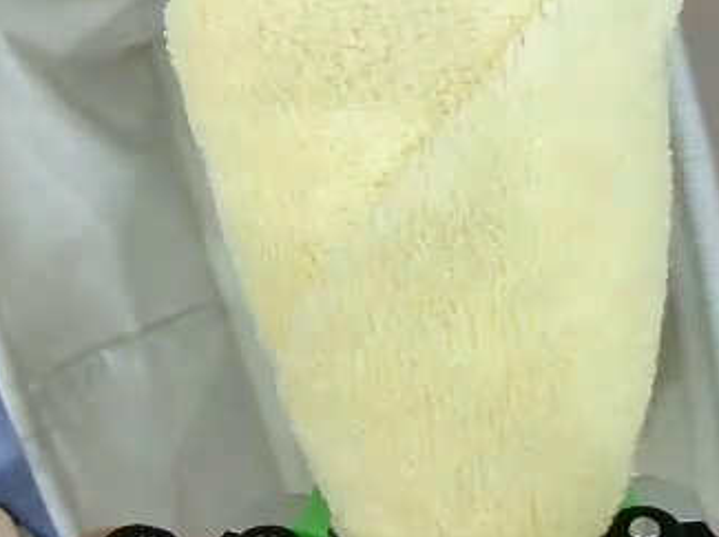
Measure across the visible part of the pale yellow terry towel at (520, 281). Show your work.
Real size ~ 5.6 cm
Opposite edges: (270, 352), (666, 241)
Size in pixels = sqrt((666 - 270)**2 + (352 - 241)**2) = 411 px
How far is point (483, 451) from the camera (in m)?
0.102
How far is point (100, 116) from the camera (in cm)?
29.3
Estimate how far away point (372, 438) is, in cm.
10.3
